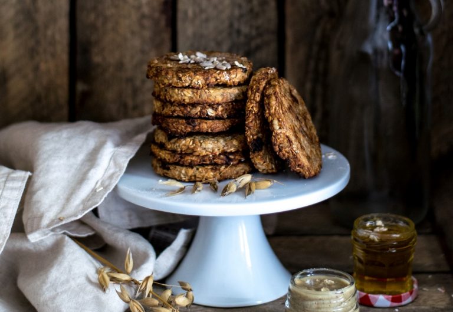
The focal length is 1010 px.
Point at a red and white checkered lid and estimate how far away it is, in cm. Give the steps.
Pixel: (389, 298)
Edges: (358, 302), (417, 293)
Span in the image = √((417 − 358)² + (302 − 293)²) = 60 px
Actual span ≈ 4.2 cm
Distance from the camera = focal length × actual span / span in the image = 1010 × 4.2 / 60 = 70.7 cm
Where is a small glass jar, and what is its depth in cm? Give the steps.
Pixel: (383, 253)
Edges: (383, 213), (384, 294)
Span in the image = √((384 − 383)² + (294 − 213)²) = 81 px
Actual span ≈ 5.7 cm
Distance from the camera = focal length × actual span / span in the image = 1010 × 5.7 / 81 = 71.1 cm
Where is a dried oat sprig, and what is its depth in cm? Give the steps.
Pixel: (125, 278)
Edges: (72, 238), (174, 311)
Span in the image = √((174 − 72)² + (311 − 238)²) = 125 px
Actual span ≈ 8.6 cm
Distance from the camera = focal length × actual span / span in the image = 1010 × 8.6 / 125 = 69.5 cm
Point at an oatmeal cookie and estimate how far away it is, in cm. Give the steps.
Pixel: (199, 69)
Edges: (147, 69), (251, 68)
Span in the image = √((251 − 147)² + (69 − 68)²) = 104 px
Actual span ≈ 7.2 cm
Distance from the camera = focal length × actual span / span in the image = 1010 × 7.2 / 104 = 69.9 cm
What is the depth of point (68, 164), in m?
0.736
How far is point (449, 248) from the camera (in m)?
0.784
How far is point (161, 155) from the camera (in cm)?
71.7
